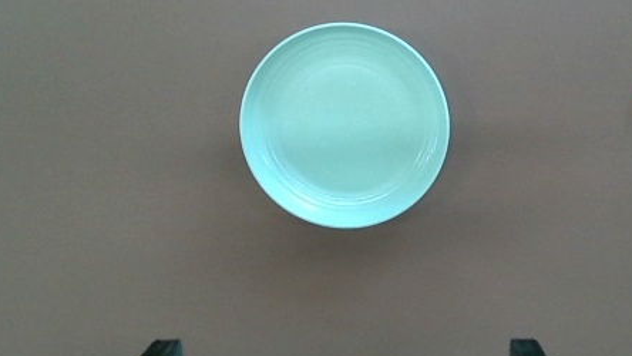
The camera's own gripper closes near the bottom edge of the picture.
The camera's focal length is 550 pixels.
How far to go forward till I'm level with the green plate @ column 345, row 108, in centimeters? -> 37.8
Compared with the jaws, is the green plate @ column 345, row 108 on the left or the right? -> left
